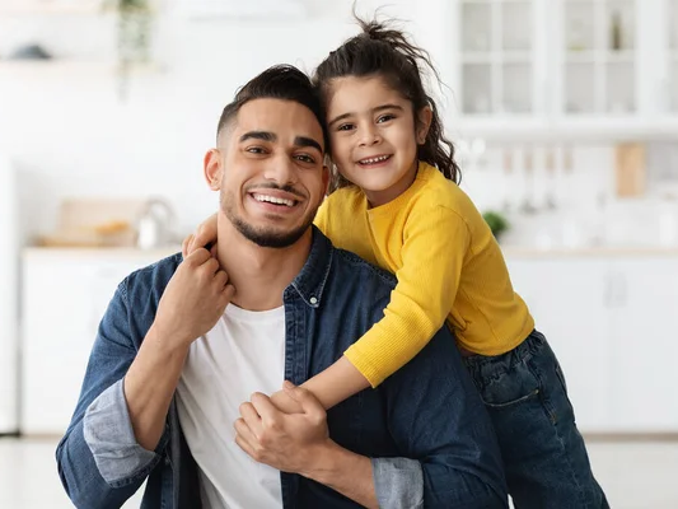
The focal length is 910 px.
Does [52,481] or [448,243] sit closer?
[448,243]

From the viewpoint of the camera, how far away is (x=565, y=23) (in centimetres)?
492

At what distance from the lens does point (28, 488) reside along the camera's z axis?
12.4ft

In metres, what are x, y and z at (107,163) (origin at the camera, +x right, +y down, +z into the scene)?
(-1.36, -0.53, 5.31)

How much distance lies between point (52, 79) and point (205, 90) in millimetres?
894

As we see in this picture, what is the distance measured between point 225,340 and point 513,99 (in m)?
3.70

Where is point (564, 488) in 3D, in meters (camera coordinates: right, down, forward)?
(0.44, 0.46, 1.80)

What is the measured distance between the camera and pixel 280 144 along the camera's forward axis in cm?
155

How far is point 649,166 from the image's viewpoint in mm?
5259

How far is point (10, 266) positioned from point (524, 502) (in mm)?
3576

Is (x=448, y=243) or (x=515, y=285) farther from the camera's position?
(x=515, y=285)

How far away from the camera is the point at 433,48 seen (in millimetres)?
5104

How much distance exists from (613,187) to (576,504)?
3.78 metres

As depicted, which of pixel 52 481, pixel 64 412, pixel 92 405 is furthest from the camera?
pixel 64 412

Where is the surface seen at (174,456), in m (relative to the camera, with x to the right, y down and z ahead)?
(-0.27, 0.33, 1.50)

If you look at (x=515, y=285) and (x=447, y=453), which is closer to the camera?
(x=447, y=453)

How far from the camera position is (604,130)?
193 inches

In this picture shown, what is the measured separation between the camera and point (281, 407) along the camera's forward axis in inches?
55.2

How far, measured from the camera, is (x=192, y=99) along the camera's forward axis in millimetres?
5314

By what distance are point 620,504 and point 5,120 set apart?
3911mm

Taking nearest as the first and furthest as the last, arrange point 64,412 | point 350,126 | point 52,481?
point 350,126
point 52,481
point 64,412

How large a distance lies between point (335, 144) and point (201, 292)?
50 centimetres

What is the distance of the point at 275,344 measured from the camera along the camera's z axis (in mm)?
1534
